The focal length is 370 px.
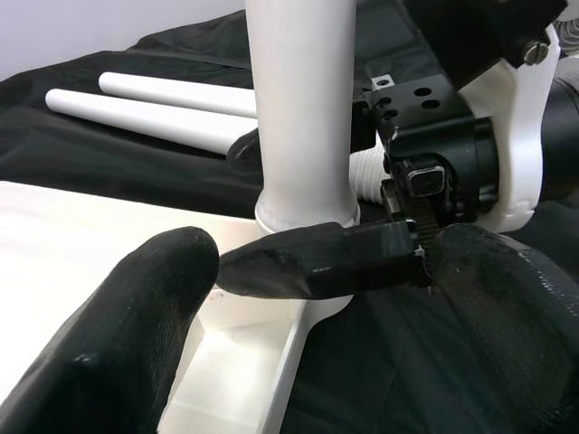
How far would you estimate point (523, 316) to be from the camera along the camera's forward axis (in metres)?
0.065

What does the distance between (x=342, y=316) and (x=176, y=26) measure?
22.06 inches

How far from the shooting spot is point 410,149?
4.72 inches

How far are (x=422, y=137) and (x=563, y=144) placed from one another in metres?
0.043

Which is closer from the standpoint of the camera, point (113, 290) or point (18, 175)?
point (113, 290)

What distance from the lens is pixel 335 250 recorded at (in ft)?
0.361

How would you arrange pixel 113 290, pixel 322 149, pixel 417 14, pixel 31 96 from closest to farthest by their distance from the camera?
pixel 113 290 < pixel 417 14 < pixel 322 149 < pixel 31 96

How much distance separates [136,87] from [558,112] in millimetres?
386

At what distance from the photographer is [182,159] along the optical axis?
29.0 centimetres

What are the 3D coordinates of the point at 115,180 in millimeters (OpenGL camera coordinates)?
(-139, 27, -284)

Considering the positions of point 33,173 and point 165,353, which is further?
point 33,173

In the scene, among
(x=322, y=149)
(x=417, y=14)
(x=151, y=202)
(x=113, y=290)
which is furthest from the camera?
(x=151, y=202)

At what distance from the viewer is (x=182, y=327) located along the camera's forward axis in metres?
0.079

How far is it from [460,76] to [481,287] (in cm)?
6.1

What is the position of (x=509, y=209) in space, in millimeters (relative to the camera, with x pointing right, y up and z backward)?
(70, 2, -119)

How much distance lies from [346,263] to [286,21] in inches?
2.96

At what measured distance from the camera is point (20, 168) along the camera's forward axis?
30.7 centimetres

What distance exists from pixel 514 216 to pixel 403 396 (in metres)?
0.094

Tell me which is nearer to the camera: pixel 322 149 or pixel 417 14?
pixel 417 14

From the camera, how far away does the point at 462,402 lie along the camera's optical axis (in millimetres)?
159

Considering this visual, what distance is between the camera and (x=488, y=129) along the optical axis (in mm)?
113

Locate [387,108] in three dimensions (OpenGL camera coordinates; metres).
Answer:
(0.034, 0.039, -0.133)

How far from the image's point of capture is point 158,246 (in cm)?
8.1
